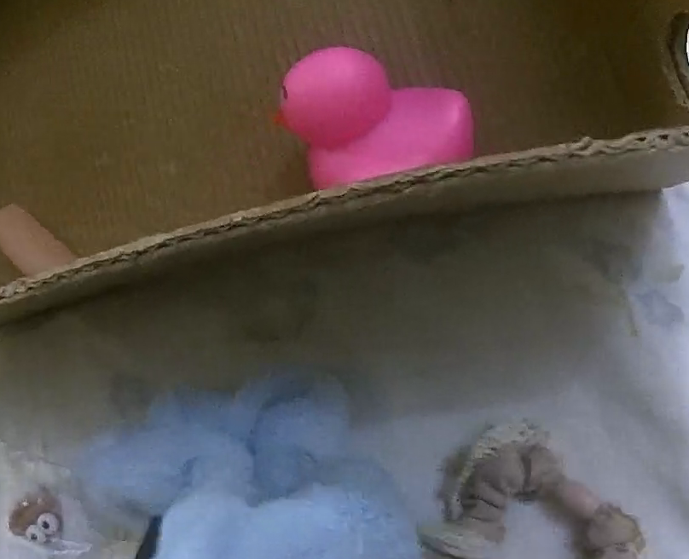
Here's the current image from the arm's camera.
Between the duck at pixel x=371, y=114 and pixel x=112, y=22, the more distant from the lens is pixel x=112, y=22.
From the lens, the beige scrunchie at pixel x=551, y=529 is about 5 inches away.
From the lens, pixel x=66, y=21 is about 8 inches away.
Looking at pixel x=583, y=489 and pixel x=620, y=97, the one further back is pixel x=620, y=97.
